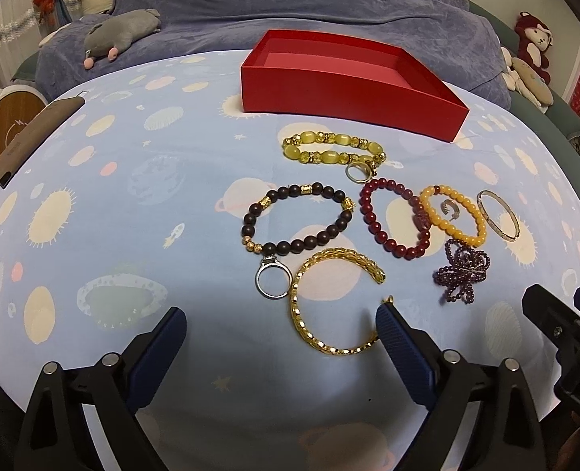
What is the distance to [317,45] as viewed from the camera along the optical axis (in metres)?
0.332

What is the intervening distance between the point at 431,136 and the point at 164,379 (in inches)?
12.43

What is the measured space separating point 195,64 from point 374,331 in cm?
44.0

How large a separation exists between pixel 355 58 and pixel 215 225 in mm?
400

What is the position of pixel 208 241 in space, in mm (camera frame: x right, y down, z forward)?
(-49, 4, 144)

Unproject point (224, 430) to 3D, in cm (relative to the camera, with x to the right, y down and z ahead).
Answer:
(-3.0, 9.4, 8.8)

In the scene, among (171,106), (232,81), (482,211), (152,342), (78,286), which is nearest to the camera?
(152,342)

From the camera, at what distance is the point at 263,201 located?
15.5 centimetres

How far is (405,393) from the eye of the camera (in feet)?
0.330

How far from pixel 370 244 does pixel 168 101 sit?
276 mm

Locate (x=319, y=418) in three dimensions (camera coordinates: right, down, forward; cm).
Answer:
(1.5, 8.8, 9.4)

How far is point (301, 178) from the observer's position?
6.93 inches

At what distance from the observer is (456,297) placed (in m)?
0.131

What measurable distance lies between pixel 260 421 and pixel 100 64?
119.9 cm

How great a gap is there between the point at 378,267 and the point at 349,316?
0.033m

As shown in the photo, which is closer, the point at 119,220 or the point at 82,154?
the point at 119,220

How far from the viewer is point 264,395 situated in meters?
0.100

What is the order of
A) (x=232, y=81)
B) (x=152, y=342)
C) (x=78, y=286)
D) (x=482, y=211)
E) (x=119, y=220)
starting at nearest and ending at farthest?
(x=152, y=342)
(x=78, y=286)
(x=119, y=220)
(x=482, y=211)
(x=232, y=81)

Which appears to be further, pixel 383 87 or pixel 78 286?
pixel 383 87

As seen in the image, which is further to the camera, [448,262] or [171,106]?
[171,106]

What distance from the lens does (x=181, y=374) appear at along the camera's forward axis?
0.333ft

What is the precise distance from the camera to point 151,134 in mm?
204

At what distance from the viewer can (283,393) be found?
10.1 cm
